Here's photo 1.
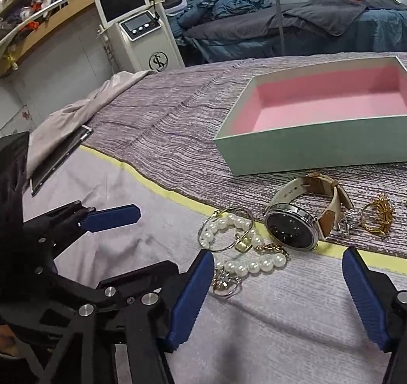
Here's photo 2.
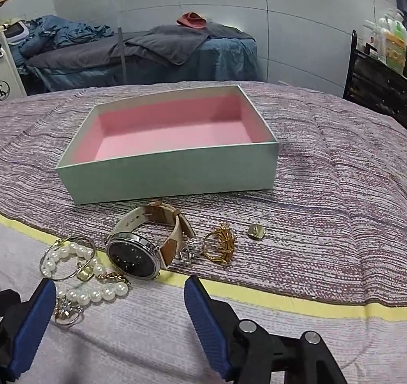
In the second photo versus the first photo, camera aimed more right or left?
right
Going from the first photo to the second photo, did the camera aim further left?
no
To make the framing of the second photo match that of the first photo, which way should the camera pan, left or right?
left
